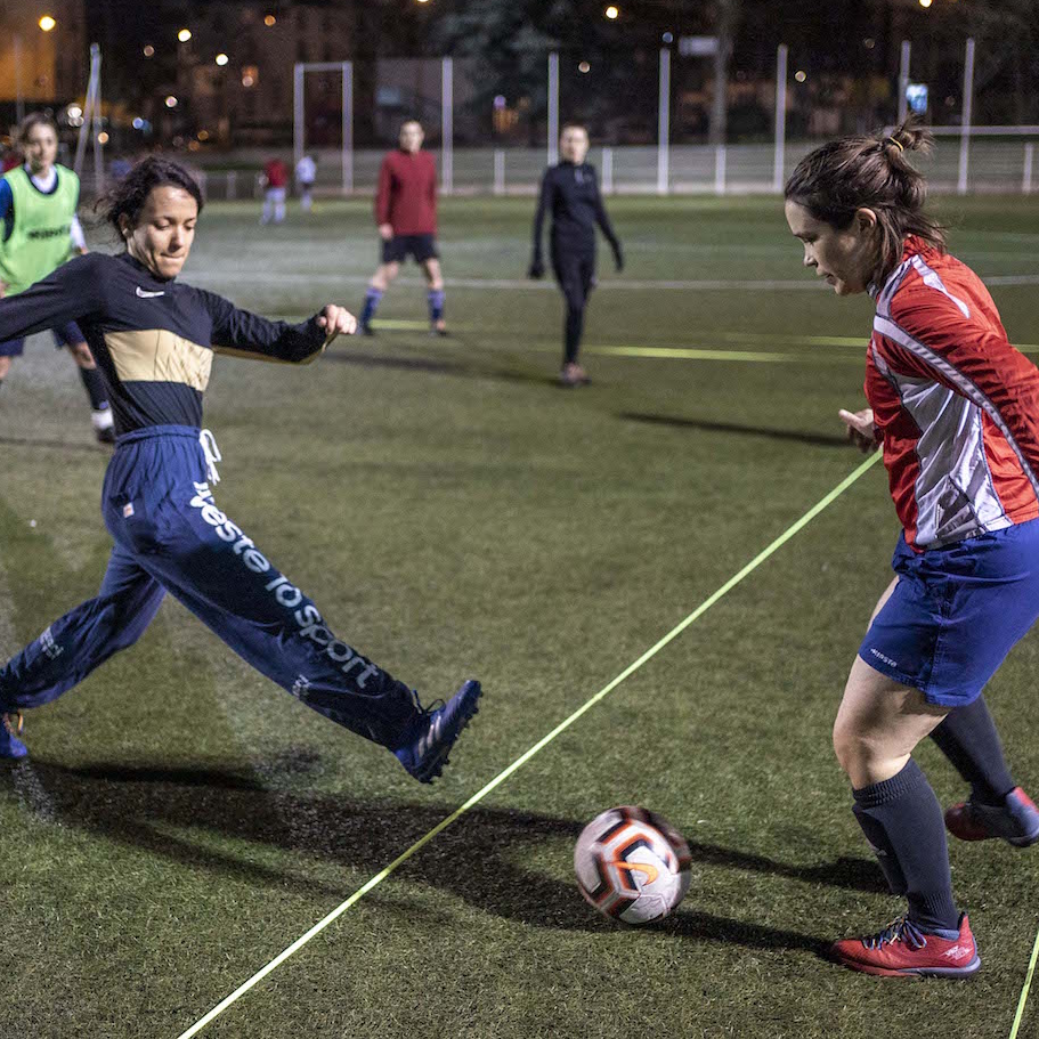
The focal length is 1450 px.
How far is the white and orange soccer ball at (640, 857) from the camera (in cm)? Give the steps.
Endpoints: (632, 805), (632, 924)
True size ≈ 30.1 cm
Size in pixels = 924 - 805 = 119 px
Depth = focal length × true size / size in pixels = 1450 × 30.1 / 119 = 366.8 cm
